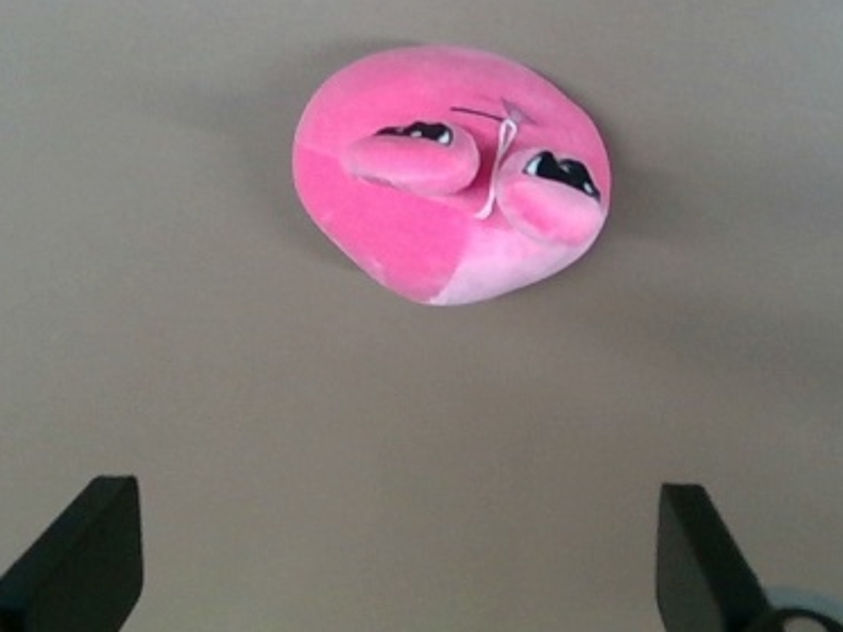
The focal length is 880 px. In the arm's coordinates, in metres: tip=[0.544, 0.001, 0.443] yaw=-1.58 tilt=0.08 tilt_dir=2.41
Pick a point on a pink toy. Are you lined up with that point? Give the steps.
Pink toy: pixel (449, 198)
Going straight down, the gripper lands at: (465, 242)
Error right in the image ~ -0.006 m
Error up in the image ~ 0.026 m
Image right, in the arm's axes = (cos(yaw), sin(yaw)) = (cos(-1.58), sin(-1.58)) = (-0.009, -1.000)
Image up, in the arm's axes = (-sin(yaw), cos(yaw)) = (1.000, -0.009)
Move = error right * image right + error up * image up = -0.006 * (-0.009, -1.000) + 0.026 * (1.000, -0.009) = (0.026, 0.006) m
Goal = tip + move = (0.544, 0.001) + (0.026, 0.006) = (0.570, 0.007) m
Distance to move = sqrt(0.026**2 + 0.006**2) = 0.027 m
Lined up (within 0.02 m)? 0.027 >= 0.02, so no
